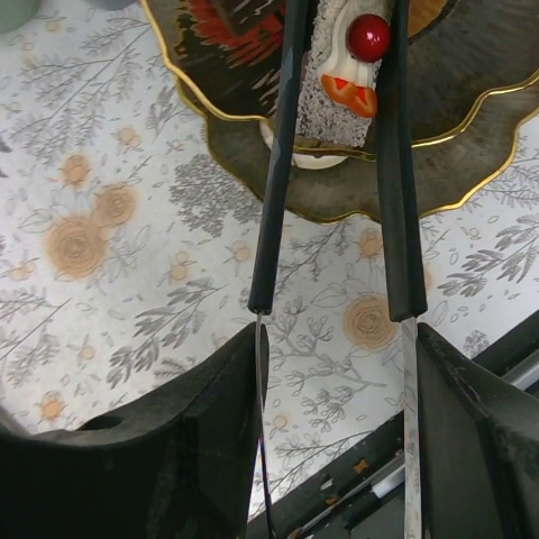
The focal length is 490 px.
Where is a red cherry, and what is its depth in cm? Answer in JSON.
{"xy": [367, 33], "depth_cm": 14.0}
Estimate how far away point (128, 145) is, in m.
0.349
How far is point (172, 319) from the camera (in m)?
0.349
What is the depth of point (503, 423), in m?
0.073
